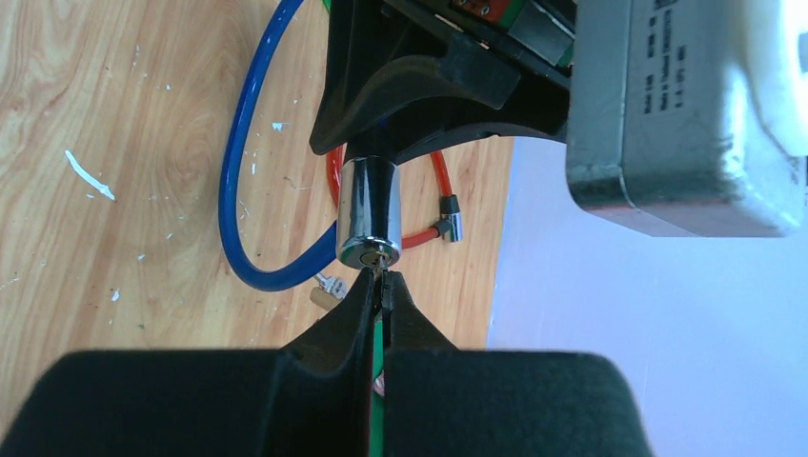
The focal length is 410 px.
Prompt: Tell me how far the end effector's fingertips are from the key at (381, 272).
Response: 0.009 m

